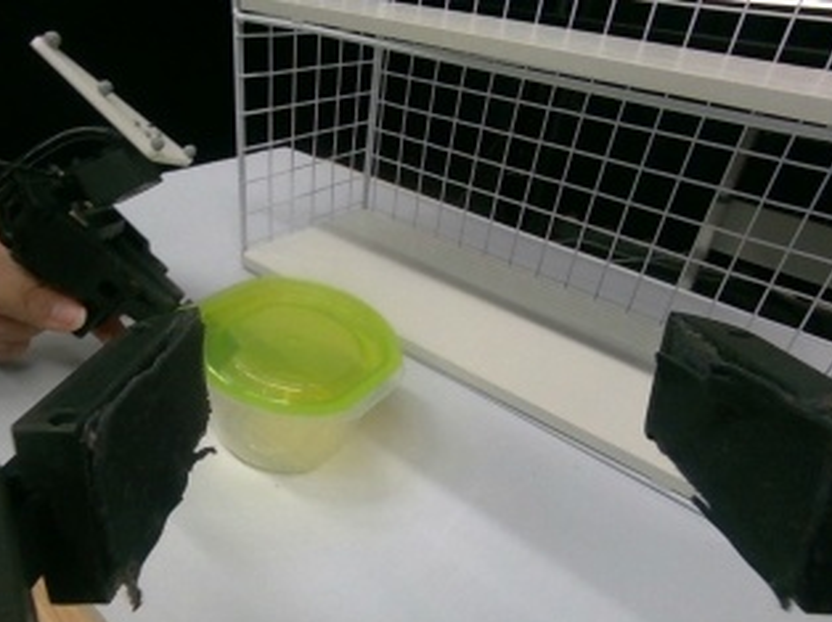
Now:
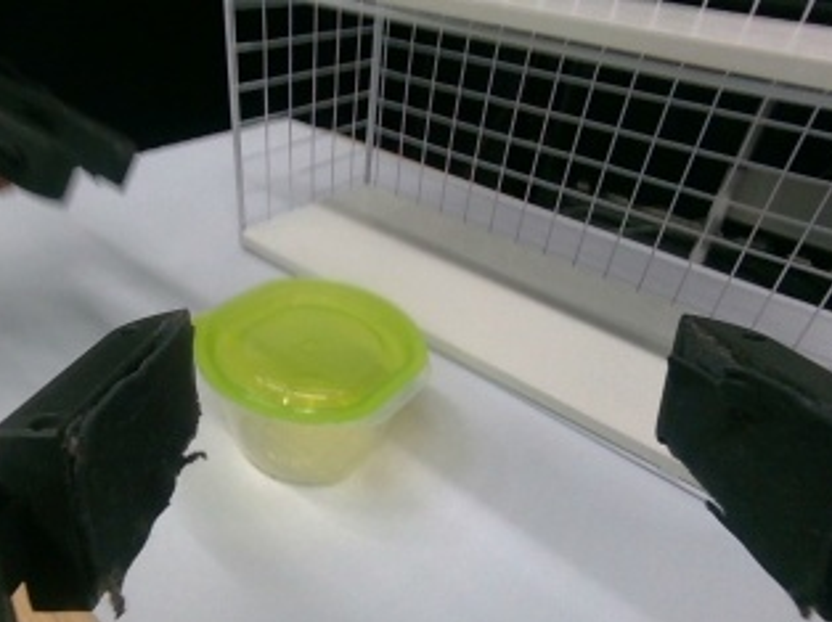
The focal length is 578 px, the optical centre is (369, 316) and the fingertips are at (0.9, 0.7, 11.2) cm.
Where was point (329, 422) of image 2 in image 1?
[305, 414]
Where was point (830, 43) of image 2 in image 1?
[802, 79]
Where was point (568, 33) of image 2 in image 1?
[558, 65]
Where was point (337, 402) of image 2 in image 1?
[313, 396]
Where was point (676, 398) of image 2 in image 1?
[664, 394]
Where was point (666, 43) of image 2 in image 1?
[650, 75]
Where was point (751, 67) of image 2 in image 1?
[730, 98]
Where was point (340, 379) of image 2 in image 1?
[318, 375]
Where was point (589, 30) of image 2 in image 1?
[578, 62]
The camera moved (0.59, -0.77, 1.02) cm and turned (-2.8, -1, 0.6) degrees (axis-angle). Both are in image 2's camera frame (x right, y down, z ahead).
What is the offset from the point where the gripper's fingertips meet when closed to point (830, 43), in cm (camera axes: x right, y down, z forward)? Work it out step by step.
In image 1: (802, 79)
Lens distortion: small
With the camera's turn undone = (802, 79) rotated by (2.8, 1, -0.6) degrees = (825, 37)
Shift in y = 37 - 43 = -6 px, too small to triangulate
Estimated depth ≈ 24.2 cm
Right of the camera ≈ 19.5 cm
Down from the camera ≈ -11.6 cm
From the fingertips = (right, down, depth) - fingertips = (19.5, -11.6, 24.2) - (0.9, 0.7, 11.2) = (18.6, -12.3, 13.0) cm
Between the fingers? no
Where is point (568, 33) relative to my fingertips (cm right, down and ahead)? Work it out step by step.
In image 1: (558, 65)
Lens distortion: small
With the camera's turn undone = (558, 65) rotated by (2.8, 1, -0.6) degrees = (571, 27)
Shift in y = 27 - 33 = -6 px, too small to triangulate
Estimated depth ≈ 24.3 cm
Right of the camera ≈ 8.4 cm
Down from the camera ≈ -12.1 cm
From the fingertips = (right, down, depth) - fingertips = (8.4, -12.1, 24.3) - (0.9, 0.7, 11.2) = (7.5, -12.8, 13.1) cm
Between the fingers? no
